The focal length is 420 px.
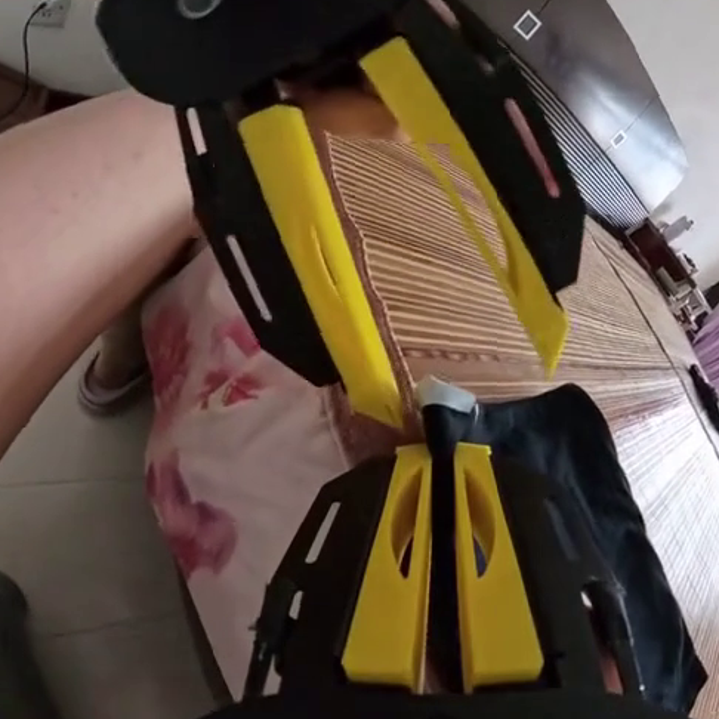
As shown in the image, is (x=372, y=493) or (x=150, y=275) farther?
(x=150, y=275)

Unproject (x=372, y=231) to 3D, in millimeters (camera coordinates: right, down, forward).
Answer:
(11, -140, 449)

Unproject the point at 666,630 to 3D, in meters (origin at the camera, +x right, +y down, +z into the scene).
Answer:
(0.346, 0.317, 0.329)

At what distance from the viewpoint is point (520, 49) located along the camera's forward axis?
1.19 m

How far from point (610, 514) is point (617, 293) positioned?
0.94 metres

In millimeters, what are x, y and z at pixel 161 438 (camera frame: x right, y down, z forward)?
(-179, 67, 354)

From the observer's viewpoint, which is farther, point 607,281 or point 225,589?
point 607,281

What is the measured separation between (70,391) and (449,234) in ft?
2.82

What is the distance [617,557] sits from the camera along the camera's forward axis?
0.35 meters

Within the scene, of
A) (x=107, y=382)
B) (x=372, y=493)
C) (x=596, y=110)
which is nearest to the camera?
(x=372, y=493)

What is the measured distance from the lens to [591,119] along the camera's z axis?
153.6 cm

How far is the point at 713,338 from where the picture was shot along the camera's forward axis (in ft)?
11.82

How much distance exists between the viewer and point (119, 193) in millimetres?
287

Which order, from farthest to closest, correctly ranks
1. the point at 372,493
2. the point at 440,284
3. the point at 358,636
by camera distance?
the point at 440,284 > the point at 372,493 > the point at 358,636

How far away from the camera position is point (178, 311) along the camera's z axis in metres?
0.39

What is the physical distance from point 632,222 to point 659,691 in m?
2.87

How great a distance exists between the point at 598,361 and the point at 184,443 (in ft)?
2.27

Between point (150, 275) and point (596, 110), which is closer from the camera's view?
point (150, 275)

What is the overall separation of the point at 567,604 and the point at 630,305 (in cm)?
138.9

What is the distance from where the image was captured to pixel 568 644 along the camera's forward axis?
0.05 meters

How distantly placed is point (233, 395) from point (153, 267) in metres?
0.16

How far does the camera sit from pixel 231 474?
298 millimetres

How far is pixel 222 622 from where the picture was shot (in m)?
0.28
